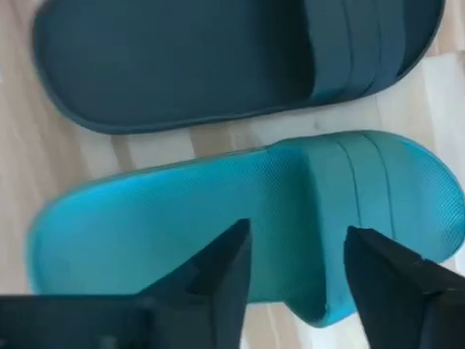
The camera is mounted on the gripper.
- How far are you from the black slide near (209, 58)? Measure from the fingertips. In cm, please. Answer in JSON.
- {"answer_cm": 11.1}
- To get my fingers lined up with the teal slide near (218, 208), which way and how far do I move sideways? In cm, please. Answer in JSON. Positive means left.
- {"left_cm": 3.9}
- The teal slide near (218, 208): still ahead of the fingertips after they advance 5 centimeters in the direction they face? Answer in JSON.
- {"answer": true}
